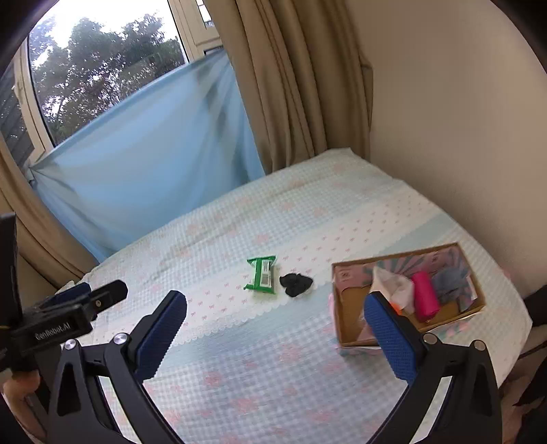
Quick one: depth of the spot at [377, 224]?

about 21.9 inches

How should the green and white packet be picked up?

Grip it gently by its sides so it isn't crushed or torn.

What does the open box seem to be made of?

Brown cardboard.

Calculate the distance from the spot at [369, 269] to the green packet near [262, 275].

about 9.9 inches

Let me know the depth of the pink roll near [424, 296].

about 12.7 inches

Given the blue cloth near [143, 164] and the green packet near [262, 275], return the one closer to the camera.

the green packet

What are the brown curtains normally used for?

They are used to cover a window and block light.

